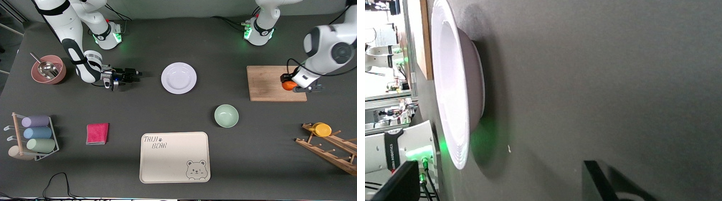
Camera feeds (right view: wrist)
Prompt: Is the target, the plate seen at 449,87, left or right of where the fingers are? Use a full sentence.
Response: To bring the tool in line with the plate seen at 449,87, nudge it left.

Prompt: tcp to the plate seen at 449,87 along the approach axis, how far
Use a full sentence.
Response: The plate seen at 449,87 lies ahead of the gripper tips, along the gripper axis, by 26.1 cm.

